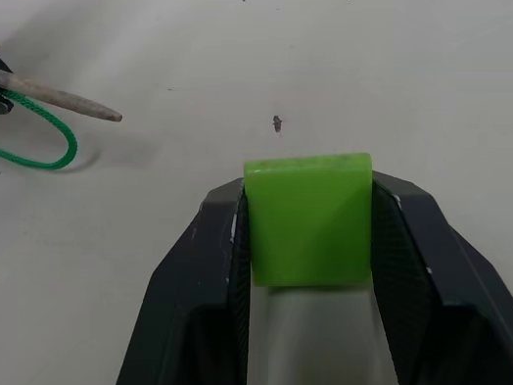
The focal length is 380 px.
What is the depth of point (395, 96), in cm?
13.0
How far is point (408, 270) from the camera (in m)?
0.066
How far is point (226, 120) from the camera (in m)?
0.131
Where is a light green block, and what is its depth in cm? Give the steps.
Position in the image: (308, 203)
Opposite edges: (308, 158), (308, 285)
Size in the image = 285 - 158 = 127 px
True size ≈ 3.1 cm
Depth = focal length × true size / size in the image = 380 × 3.1 / 127 = 9.3 cm
